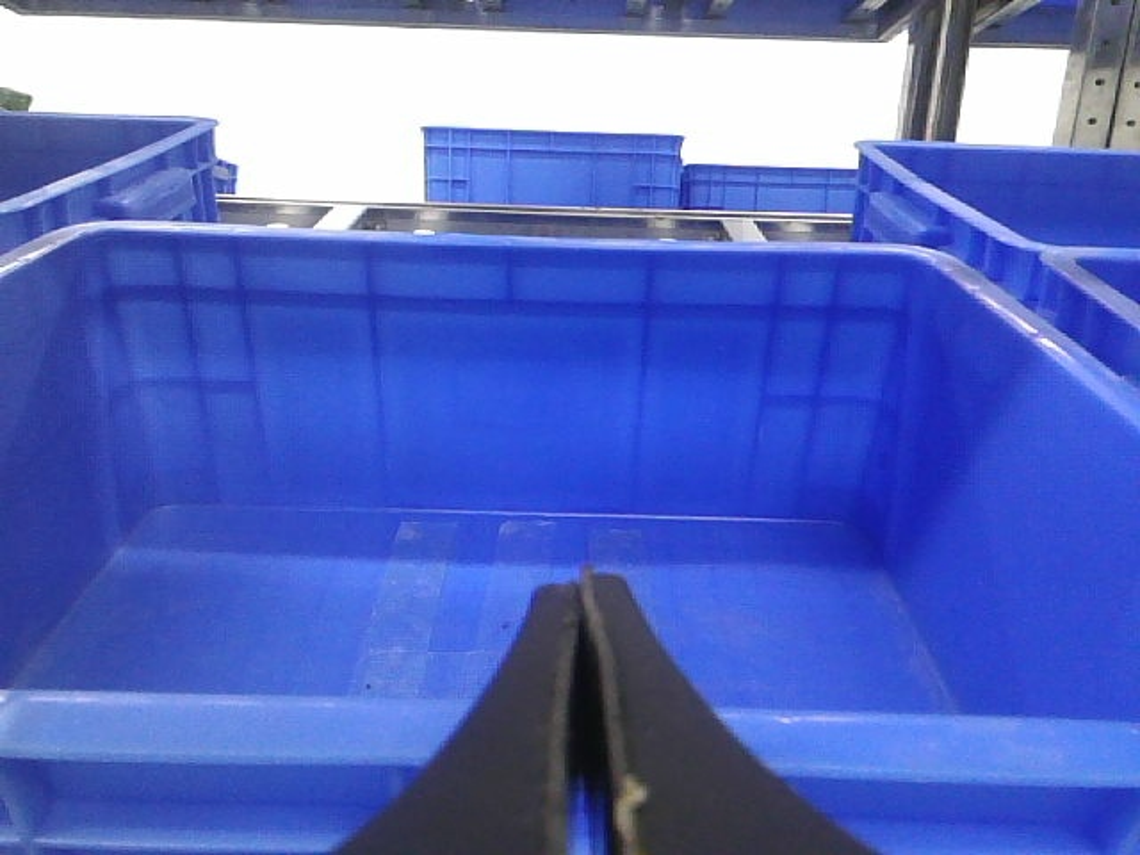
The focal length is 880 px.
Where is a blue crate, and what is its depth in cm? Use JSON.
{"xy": [492, 168], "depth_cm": 146.7}
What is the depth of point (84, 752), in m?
0.149
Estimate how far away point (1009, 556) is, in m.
0.347
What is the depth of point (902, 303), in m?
0.437
